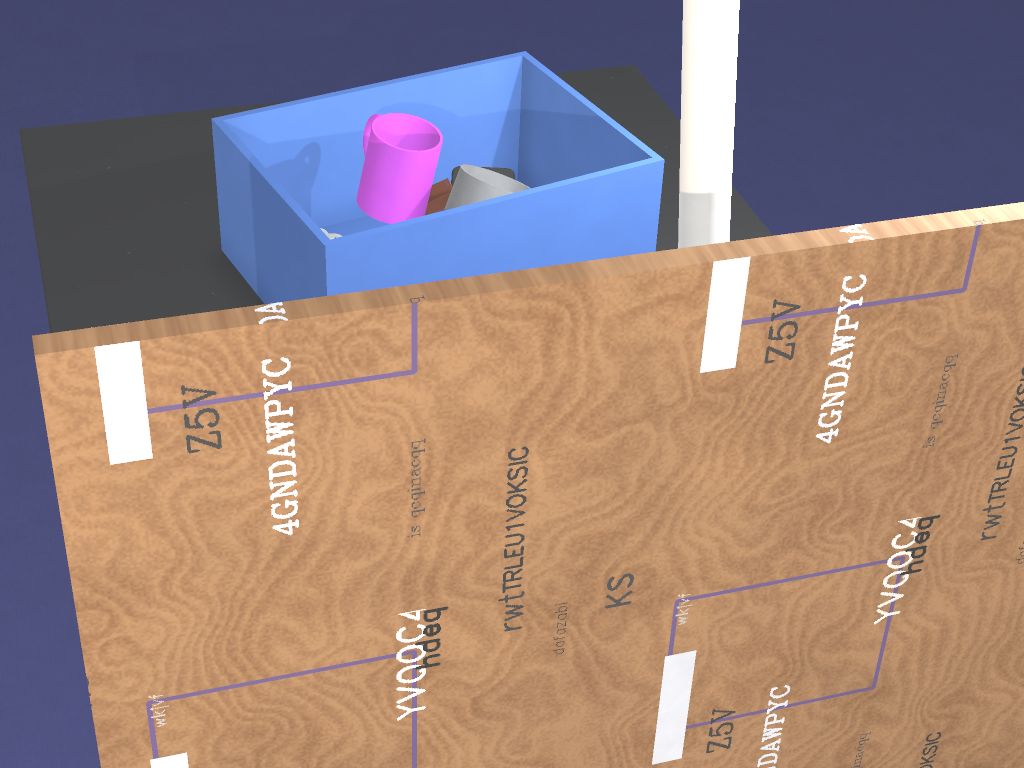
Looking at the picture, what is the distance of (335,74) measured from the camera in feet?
12.35

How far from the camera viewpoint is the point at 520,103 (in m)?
2.06

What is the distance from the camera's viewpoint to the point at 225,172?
1877 millimetres

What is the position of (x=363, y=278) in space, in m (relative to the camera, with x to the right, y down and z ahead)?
(-0.149, -0.106, 1.707)

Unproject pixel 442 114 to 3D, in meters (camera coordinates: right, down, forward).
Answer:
(-0.082, -0.320, 2.013)

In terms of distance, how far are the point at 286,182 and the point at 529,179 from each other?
31.6cm

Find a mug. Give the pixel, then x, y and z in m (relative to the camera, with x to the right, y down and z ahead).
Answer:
(398,166), at (-0.122, -0.234, 1.825)

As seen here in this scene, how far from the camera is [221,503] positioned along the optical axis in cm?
106.3

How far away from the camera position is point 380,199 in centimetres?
185.4

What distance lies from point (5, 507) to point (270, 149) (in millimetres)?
915

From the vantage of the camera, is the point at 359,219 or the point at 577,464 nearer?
the point at 577,464

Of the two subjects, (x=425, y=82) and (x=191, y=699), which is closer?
(x=191, y=699)

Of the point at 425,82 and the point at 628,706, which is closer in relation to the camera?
the point at 628,706

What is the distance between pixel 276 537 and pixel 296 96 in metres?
2.70

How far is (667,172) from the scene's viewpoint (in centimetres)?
216.1

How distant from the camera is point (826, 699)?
1.36 m

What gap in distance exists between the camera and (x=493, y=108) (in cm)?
204.6

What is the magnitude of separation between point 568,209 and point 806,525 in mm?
650
